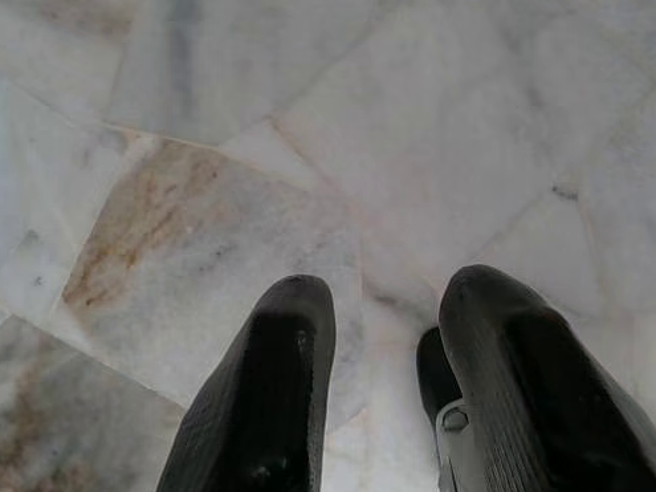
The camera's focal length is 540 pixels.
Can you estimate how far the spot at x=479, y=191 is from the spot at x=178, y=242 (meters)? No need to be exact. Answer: 0.40 meters
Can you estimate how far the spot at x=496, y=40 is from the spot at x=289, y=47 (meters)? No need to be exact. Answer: 0.28 meters
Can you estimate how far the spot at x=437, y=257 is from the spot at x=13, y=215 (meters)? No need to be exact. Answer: 0.60 meters
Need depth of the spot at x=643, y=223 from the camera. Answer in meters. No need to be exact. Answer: 0.65 meters
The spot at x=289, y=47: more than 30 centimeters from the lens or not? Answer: Yes
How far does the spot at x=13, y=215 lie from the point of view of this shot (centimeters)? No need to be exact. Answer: 78 centimeters
